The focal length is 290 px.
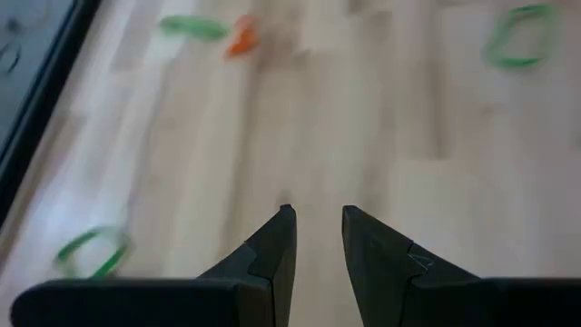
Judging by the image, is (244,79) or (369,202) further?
(244,79)

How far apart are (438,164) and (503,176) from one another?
45mm

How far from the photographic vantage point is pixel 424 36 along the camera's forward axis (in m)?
0.27

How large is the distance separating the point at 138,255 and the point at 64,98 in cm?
21.5

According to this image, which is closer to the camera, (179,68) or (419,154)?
(419,154)

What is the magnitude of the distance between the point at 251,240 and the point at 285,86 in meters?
0.22

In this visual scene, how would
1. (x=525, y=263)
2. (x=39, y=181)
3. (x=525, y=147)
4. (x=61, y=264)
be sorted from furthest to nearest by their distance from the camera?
(x=39, y=181) > (x=61, y=264) > (x=525, y=147) > (x=525, y=263)

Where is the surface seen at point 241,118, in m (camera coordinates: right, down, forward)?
(-0.049, -0.045, 0.276)

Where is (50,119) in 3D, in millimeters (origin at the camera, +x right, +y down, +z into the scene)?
(-268, -52, 321)

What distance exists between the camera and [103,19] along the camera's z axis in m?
0.36

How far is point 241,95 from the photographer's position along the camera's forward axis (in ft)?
0.94

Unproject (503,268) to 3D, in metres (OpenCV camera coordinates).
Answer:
(0.141, 0.068, 0.195)

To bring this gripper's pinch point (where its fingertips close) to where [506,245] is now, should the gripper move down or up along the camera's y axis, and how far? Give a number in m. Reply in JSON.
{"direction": "down", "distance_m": 0.035}

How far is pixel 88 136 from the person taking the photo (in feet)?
0.99

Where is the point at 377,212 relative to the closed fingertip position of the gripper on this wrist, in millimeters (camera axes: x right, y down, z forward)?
(54, 16, 114)

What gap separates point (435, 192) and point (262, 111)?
0.531 feet

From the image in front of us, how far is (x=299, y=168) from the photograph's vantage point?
24.8cm

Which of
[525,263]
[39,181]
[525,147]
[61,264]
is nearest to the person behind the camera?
[525,263]

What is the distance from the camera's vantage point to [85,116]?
1.027 ft

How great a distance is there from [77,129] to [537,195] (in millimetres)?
420

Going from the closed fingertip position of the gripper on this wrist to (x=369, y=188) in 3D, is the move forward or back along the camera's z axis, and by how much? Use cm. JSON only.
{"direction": "forward", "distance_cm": 12.1}

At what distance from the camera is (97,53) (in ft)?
1.13

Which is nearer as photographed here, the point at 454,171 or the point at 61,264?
the point at 454,171

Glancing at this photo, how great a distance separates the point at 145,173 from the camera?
0.27m

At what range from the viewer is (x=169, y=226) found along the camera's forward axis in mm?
251

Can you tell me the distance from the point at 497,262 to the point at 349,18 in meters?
0.25

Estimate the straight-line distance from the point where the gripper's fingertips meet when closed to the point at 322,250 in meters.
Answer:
0.12
